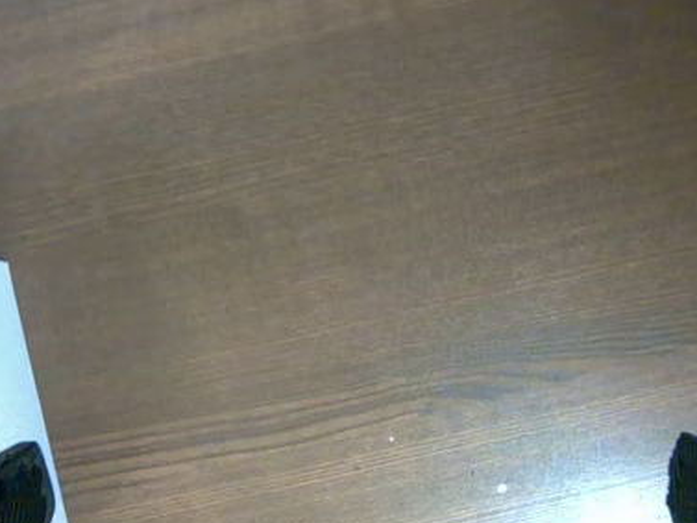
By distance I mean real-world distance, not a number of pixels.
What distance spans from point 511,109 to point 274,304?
21.5cm

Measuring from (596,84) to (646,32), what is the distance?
5.6 cm

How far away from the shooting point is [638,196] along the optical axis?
42.1 cm

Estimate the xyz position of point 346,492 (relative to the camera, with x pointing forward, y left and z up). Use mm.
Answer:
(394, 1, -152)

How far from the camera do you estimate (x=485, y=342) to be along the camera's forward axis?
40.7cm

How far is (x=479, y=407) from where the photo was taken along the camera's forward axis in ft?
1.319

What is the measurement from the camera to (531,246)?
41.5cm

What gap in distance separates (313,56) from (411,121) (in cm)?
8.4

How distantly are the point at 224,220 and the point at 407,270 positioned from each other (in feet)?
0.427

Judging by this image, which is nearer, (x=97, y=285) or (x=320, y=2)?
(x=97, y=285)

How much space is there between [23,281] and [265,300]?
16.7cm

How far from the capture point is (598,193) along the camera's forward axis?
16.55 inches

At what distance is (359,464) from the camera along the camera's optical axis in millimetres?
396

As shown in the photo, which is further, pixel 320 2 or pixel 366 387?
pixel 320 2

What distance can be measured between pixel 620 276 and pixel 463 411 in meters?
0.143

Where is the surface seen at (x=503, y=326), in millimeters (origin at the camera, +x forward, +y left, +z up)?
(408, -105, -44)

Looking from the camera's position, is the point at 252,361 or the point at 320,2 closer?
the point at 252,361

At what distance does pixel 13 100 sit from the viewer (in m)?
0.420

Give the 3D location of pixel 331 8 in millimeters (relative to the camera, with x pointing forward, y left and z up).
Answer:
(432, 12, 184)

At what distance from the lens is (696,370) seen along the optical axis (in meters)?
0.408

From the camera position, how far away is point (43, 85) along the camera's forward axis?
0.421 meters
